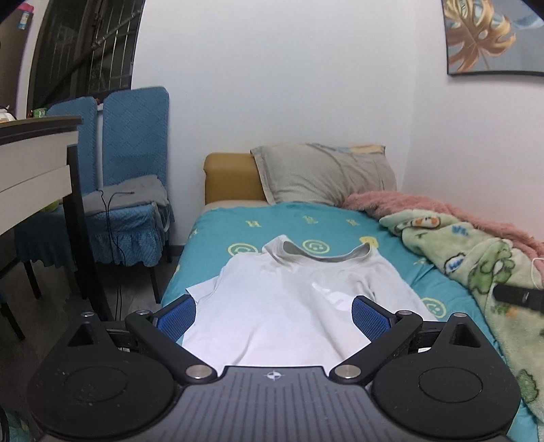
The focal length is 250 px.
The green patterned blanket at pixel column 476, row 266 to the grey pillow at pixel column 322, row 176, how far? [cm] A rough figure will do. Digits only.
69

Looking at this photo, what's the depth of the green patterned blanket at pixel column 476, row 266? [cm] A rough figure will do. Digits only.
51

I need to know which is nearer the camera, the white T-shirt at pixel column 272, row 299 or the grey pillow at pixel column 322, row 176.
white T-shirt

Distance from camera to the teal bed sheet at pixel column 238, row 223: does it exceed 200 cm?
No.

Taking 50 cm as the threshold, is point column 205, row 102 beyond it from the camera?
Yes.

